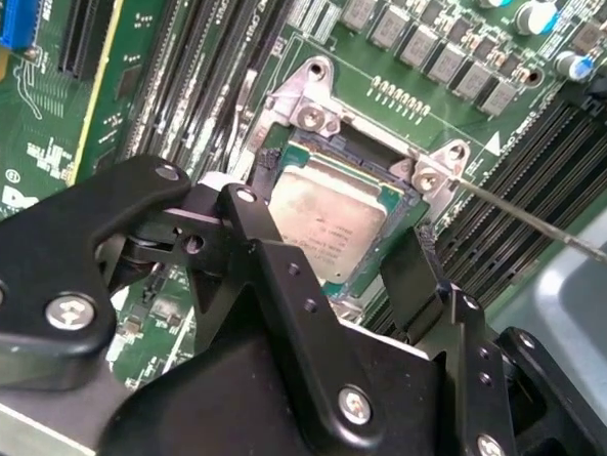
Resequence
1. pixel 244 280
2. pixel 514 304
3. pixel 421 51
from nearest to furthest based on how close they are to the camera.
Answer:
pixel 244 280
pixel 421 51
pixel 514 304

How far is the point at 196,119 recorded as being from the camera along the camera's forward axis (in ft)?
0.446

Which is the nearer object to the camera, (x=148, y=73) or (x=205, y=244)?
(x=205, y=244)

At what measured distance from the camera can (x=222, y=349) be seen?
0.068 m

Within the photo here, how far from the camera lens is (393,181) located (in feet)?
0.469

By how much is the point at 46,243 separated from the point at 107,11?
86mm

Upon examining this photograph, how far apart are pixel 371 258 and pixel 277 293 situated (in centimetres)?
8.9

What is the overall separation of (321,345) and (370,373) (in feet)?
0.050

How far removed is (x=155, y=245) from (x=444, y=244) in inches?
4.28

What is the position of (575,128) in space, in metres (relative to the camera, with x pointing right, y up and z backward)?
(0.090, 0.033, -0.131)

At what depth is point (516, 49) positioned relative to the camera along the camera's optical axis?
0.123 m

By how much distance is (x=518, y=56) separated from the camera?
4.86 inches

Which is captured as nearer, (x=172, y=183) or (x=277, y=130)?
(x=172, y=183)

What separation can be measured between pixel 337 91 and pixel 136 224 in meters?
0.077

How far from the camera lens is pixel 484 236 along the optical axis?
0.508 feet

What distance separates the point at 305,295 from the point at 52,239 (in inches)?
1.79

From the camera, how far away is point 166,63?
0.127 m

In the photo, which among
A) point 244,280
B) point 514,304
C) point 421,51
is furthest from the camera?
point 514,304

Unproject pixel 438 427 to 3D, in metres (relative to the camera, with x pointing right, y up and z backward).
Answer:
(0.025, -0.037, -0.074)

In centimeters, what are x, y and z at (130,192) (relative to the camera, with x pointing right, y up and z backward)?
(-3.8, 0.8, -9.0)

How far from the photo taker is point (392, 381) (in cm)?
7.9

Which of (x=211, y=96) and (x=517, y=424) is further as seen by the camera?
(x=211, y=96)

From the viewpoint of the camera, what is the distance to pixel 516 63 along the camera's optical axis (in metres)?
0.124
